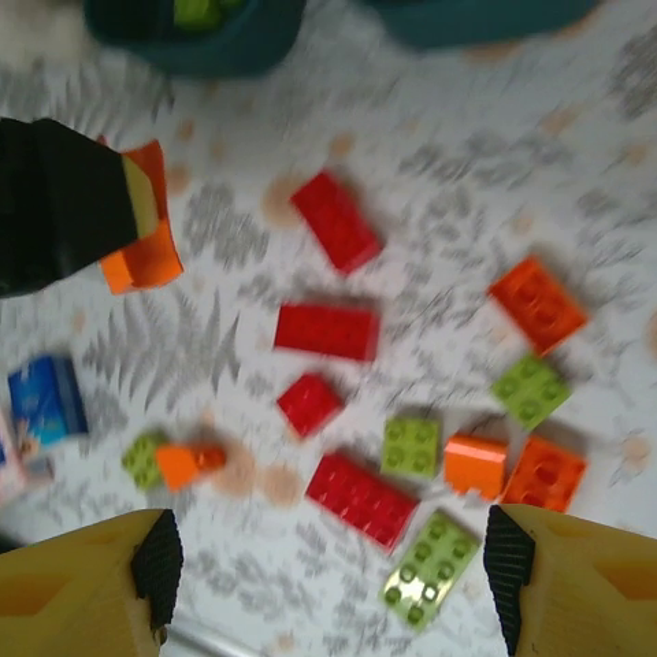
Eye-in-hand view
For the fingertips to be even with the small green brick at <442, 550>, the arm must advance 154 mm.
In its own frame, the gripper should go toward the small green brick at <442, 550> by 67 mm right and 174 mm down.
The sideways correction needed to align the end effector with the red rectangular plastic brick at <345, 489> is 11 mm right.
In the photo, the orange lego at <529, 293> is found to the right of the gripper.
Counting only the direction the gripper points, the red rectangular plastic brick at <345, 489> is ahead of the jaw tips by 181 mm.
The axial distance from the jaws to the orange lego at <529, 293> is 202 mm.
